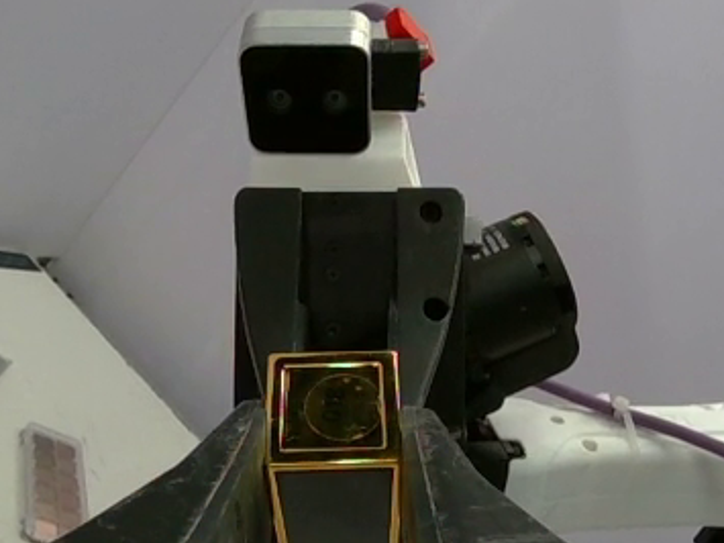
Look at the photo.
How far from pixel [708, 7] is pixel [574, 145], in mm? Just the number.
186
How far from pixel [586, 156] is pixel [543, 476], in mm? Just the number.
551
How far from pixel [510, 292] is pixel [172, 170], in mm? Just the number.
744
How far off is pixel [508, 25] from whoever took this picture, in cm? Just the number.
88.3
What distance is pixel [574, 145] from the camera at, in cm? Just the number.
85.2
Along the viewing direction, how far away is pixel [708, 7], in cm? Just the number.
81.9
